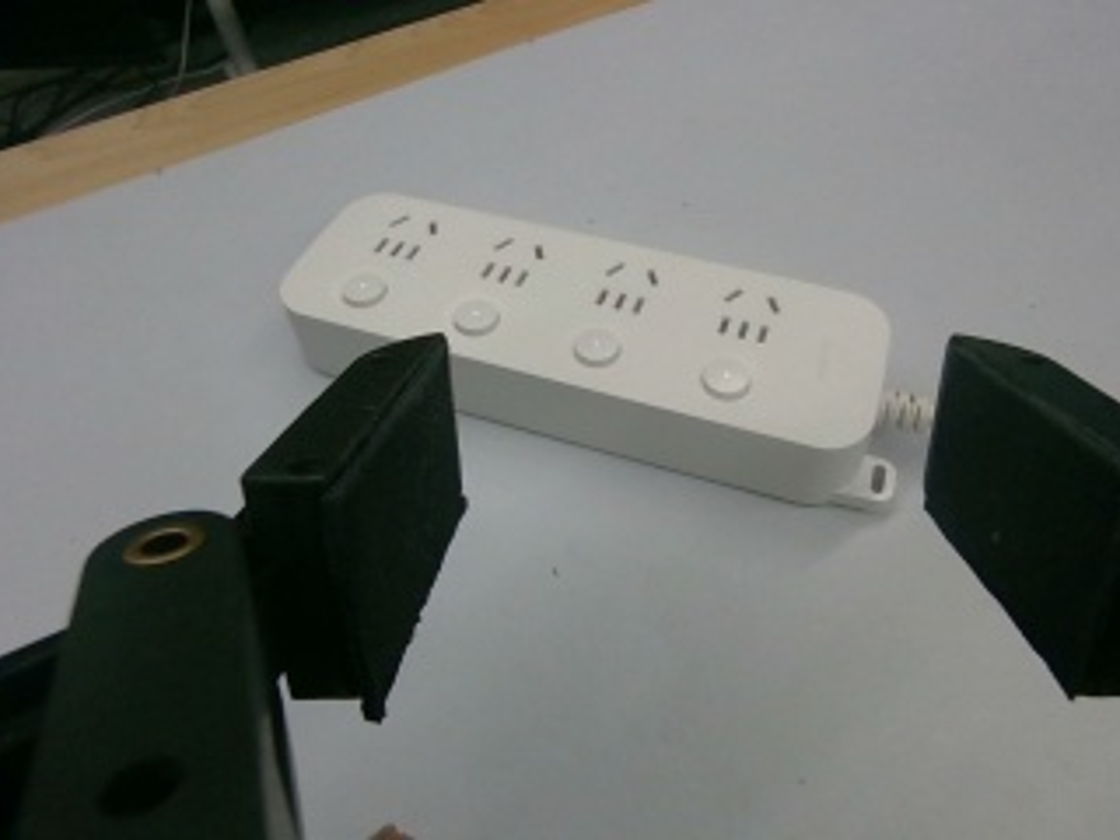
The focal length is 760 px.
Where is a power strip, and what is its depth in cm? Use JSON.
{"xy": [698, 365], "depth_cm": 23.8}
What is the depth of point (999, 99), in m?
0.383
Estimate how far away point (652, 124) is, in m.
0.373
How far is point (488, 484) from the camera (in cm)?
24.9
